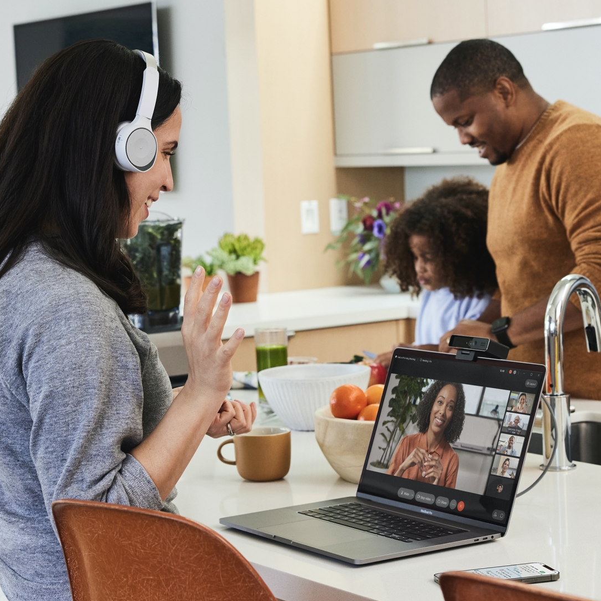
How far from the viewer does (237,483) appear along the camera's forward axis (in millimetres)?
1444

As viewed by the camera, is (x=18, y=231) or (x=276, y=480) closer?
(x=18, y=231)

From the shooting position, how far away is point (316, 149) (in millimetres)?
3887

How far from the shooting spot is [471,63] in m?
2.13

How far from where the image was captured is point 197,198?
3.92 metres

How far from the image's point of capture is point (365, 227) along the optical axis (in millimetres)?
3780

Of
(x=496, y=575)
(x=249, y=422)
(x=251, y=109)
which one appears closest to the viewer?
(x=496, y=575)

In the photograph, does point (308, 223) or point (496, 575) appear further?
point (308, 223)

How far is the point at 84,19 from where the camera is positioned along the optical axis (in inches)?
167

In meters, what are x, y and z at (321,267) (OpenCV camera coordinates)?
(0.09, -0.14, 3.98)

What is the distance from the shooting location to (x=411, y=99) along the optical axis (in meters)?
3.64

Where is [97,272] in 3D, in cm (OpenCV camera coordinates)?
(-22, -3, 104)

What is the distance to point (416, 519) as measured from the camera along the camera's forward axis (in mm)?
1191

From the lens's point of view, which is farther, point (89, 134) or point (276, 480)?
point (276, 480)

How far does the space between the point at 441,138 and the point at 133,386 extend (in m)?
2.79

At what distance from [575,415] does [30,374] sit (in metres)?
1.17

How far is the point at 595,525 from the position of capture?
116 centimetres

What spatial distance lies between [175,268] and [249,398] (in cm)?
65

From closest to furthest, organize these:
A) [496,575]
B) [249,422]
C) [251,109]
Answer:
[496,575] < [249,422] < [251,109]

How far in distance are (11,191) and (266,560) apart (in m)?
0.50

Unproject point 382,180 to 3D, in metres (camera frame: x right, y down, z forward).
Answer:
(0.36, -0.52, 4.14)

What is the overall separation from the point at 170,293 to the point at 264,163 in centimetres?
126

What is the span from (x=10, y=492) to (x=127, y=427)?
0.18 meters
